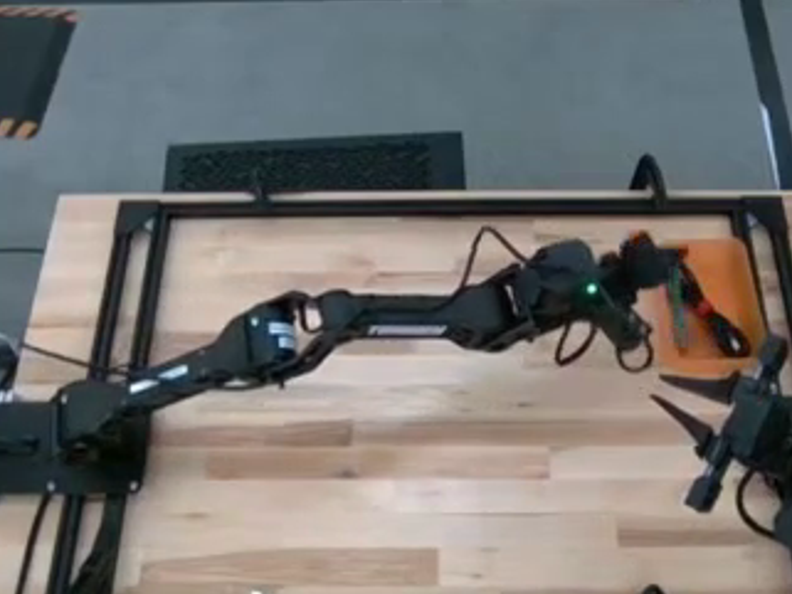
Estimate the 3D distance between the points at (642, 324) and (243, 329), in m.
0.449
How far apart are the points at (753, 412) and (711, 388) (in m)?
0.081
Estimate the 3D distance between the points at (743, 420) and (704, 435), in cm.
6.2
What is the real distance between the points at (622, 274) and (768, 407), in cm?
29.6
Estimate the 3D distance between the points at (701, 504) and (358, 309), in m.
0.391
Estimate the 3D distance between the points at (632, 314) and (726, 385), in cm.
18.9
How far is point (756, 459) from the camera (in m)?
0.664
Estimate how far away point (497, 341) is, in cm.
89.7
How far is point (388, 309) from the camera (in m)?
0.854
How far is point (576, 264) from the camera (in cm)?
84.2
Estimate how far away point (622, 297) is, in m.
0.918
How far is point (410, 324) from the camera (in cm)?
85.6
